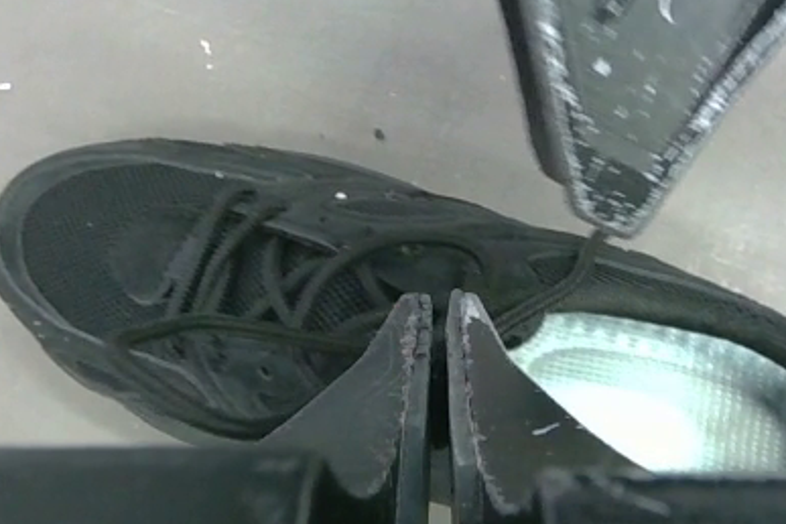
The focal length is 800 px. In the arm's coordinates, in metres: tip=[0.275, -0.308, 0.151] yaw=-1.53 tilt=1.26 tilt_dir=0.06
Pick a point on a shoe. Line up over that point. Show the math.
Shoe: at (206, 283)
Spot straight below the gripper: (472, 414)
Offset right in the picture ≈ -0.065 m
Offset up in the picture ≈ 0.023 m
Picture right, in the arm's axes = (cos(yaw), sin(yaw)) = (cos(-1.53), sin(-1.53)) = (0.041, -0.999)
Picture up, in the arm's axes = (-sin(yaw), cos(yaw)) = (0.999, 0.041)
Move = offset right × picture right + offset up × picture up = -0.065 × (0.041, -0.999) + 0.023 × (0.999, 0.041) = (0.020, 0.066) m
New position = tip + move = (0.275, -0.308) + (0.020, 0.066) = (0.295, -0.242) m
Distance to move = √(0.020² + 0.066²) = 0.069 m
Already lined up (within 0.02 m)? 0.069 ≥ 0.02, so no
